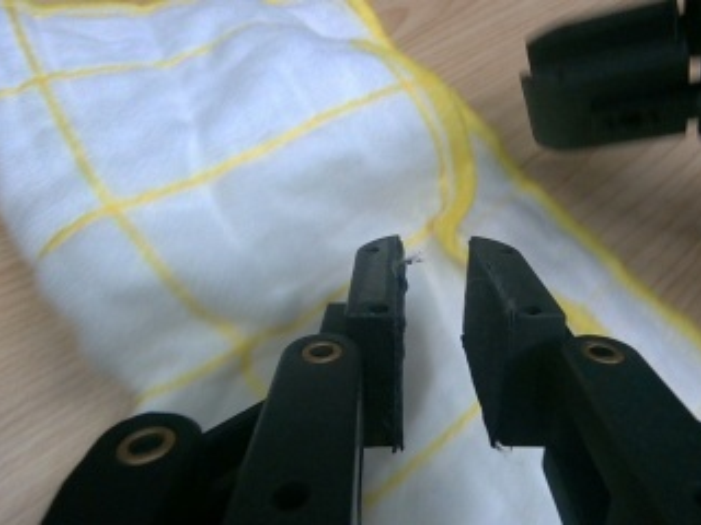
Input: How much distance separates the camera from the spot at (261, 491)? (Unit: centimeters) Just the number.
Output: 5.1
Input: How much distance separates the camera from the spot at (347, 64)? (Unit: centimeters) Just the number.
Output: 13.4
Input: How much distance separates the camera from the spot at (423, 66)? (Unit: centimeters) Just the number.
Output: 20.4
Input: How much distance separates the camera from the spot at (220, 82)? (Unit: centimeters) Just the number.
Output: 13.4
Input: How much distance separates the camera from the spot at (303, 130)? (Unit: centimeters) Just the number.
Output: 12.5
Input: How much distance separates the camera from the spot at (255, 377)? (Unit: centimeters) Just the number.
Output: 9.8
